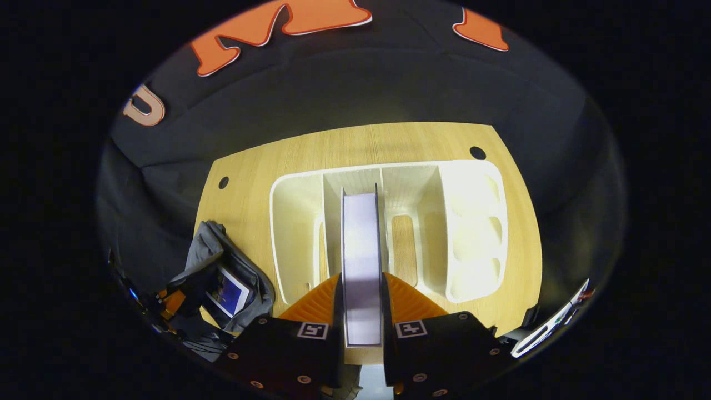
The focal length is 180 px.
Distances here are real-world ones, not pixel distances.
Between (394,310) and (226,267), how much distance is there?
1.683ft

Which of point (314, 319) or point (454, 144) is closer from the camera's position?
point (314, 319)

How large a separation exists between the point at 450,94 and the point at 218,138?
28.29 inches

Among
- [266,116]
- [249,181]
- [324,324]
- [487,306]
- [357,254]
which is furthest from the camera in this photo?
[249,181]

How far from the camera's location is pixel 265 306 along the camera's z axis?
34.1cm

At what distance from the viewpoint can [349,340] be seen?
0.357 ft

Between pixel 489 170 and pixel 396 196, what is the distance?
17.2 centimetres

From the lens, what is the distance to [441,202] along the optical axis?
0.230 meters

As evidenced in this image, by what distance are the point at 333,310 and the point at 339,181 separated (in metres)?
0.204

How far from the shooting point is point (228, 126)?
39.0cm

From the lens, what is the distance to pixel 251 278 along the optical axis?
37.9cm

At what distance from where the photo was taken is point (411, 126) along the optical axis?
1.522 feet

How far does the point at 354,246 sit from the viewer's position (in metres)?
0.151

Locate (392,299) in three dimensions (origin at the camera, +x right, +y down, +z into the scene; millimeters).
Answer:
(24, 70, 100)

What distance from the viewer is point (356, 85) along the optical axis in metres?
0.315

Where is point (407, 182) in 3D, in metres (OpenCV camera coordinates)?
(0.080, -0.040, 0.268)

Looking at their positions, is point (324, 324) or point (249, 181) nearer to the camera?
point (324, 324)

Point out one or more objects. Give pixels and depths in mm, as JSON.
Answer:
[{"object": "book", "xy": [360, 261], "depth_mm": 145}, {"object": "bookshelf", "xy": [472, 223], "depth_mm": 210}]
